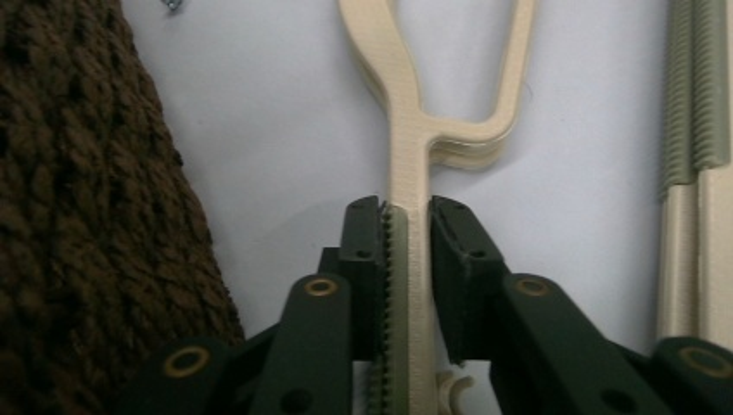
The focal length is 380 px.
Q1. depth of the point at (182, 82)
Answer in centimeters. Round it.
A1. 14 cm.

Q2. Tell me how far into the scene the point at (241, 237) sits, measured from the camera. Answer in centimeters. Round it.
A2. 12 cm.

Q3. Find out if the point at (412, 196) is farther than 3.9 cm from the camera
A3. Yes.

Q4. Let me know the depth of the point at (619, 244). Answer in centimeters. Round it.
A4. 11 cm.

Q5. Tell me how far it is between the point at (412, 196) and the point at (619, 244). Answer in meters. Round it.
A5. 0.06 m.

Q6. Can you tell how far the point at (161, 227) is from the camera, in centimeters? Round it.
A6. 9 cm.

